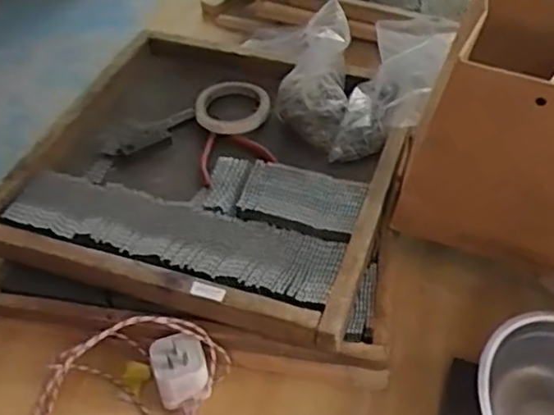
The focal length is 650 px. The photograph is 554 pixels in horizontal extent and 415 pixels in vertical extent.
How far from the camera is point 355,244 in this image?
63.3 cm

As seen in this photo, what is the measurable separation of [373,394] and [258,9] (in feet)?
2.221

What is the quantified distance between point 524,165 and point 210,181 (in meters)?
0.338

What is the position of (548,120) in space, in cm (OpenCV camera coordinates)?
(20.5, -6.5, 49.2)

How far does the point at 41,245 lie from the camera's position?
2.094 ft

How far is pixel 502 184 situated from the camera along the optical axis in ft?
1.818

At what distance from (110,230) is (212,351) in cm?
16.9

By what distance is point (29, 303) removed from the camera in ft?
2.101

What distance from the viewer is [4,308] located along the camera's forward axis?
640 mm

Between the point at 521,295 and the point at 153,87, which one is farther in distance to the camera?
the point at 153,87

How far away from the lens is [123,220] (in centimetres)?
68.2

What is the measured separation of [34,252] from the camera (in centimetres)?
64.3

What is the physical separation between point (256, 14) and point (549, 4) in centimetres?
59.7

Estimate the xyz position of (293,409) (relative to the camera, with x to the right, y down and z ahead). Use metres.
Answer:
(0.015, 0.189, 0.606)

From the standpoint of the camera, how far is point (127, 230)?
0.672 meters

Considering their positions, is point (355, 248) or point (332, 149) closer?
point (355, 248)

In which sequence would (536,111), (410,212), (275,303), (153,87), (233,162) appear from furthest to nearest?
(153,87), (233,162), (410,212), (275,303), (536,111)

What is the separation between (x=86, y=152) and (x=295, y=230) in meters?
0.297

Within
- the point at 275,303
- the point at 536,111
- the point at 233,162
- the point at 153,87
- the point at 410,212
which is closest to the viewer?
the point at 536,111

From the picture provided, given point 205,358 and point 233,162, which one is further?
point 233,162

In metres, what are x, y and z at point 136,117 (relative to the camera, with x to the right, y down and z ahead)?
(-0.179, -0.114, 0.827)

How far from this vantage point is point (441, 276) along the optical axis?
72.8 cm

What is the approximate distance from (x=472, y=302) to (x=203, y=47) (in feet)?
1.593
